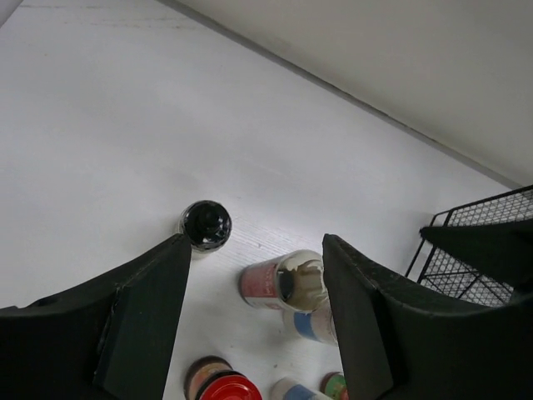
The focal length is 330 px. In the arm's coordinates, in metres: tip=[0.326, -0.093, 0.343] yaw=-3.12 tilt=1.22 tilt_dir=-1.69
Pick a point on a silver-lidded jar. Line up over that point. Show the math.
Silver-lidded jar: pixel (204, 221)
Where the gripper would land: (180, 286)
Offset right in the picture: about 0.008 m
Offset up in the picture: about 0.062 m
Picture right, in the arm's axes = (cos(yaw), sin(yaw)) = (cos(-3.12), sin(-3.12)) = (-1.000, -0.022)
Picture up, in the arm's axes = (-sin(yaw), cos(yaw)) = (0.022, -1.000)
Move = offset right * picture right + offset up * picture up = 0.008 * (-1.000, -0.022) + 0.062 * (0.022, -1.000) = (-0.007, -0.062) m
Target = tip + move = (0.326, -0.093) + (-0.007, -0.062) = (0.319, -0.155) m
Length of the move = sqrt((-0.007)^2 + (-0.062)^2) = 0.062 m
Already lined up (within 0.02 m)? 0.062 >= 0.02, so no
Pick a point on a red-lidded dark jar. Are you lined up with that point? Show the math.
Red-lidded dark jar: pixel (211, 379)
Where the gripper would land: (180, 286)
Offset right in the picture: about 0.024 m
Offset up in the picture: about -0.097 m
Picture right, in the arm's axes = (cos(yaw), sin(yaw)) = (cos(-3.12), sin(-3.12)) = (-1.000, -0.022)
Picture up, in the arm's axes = (-sin(yaw), cos(yaw)) = (0.022, -1.000)
Move = offset right * picture right + offset up * picture up = 0.024 * (-1.000, -0.022) + (-0.097) * (0.022, -1.000) = (-0.026, 0.096) m
Target = tip + move = (0.326, -0.093) + (-0.026, 0.096) = (0.300, 0.003) m
Length of the move = sqrt((-0.026)^2 + 0.096^2) = 0.099 m
Lined up (within 0.02 m)? 0.099 >= 0.02, so no
